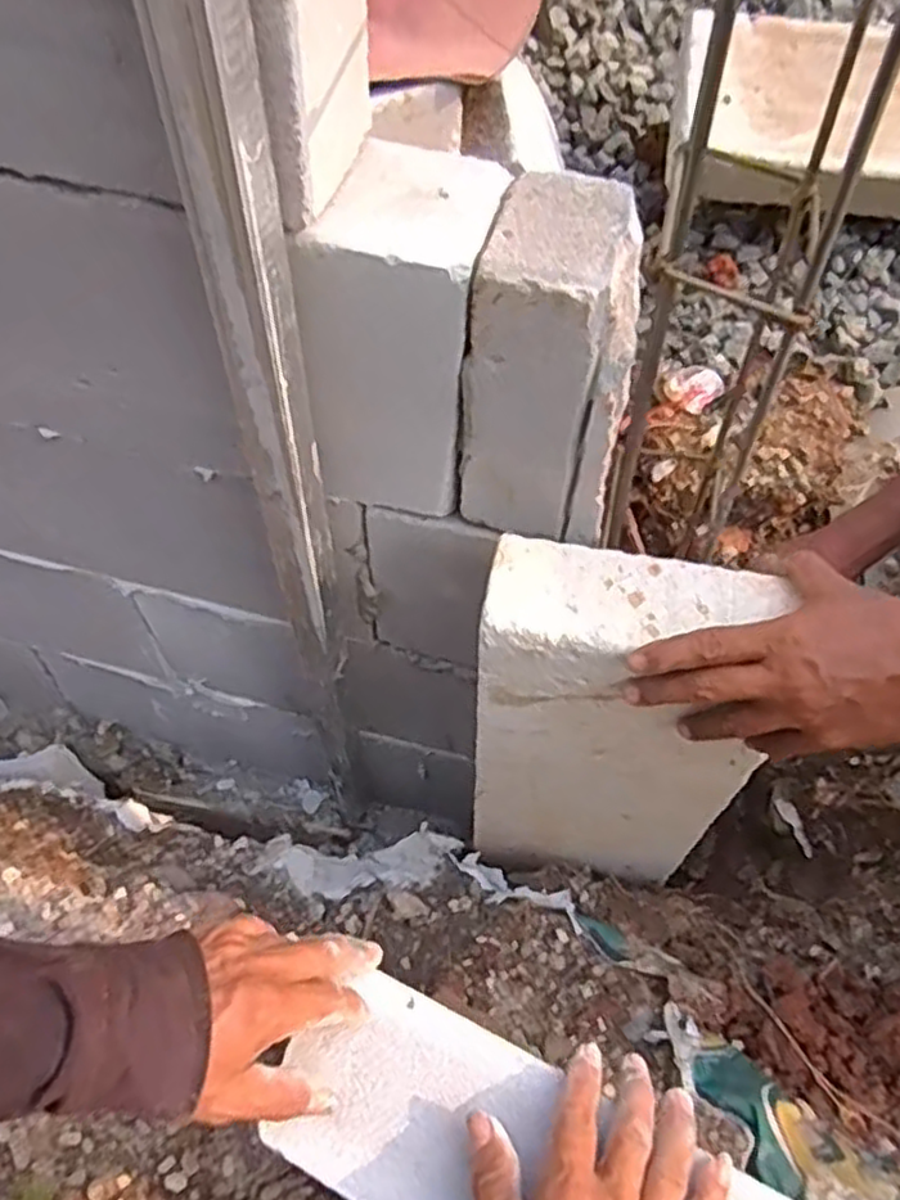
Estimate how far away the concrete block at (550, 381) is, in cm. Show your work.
Endpoints: (567, 172), (531, 538)
Actual size ≈ 21.9 cm
Size in pixels = √((567 - 531)² + (538 - 172)²) = 368 px
Focal length ≈ 830 px
Distance from the camera = focal length × actual size / size in pixels = 830 × 21.9 / 368 = 49.4 cm
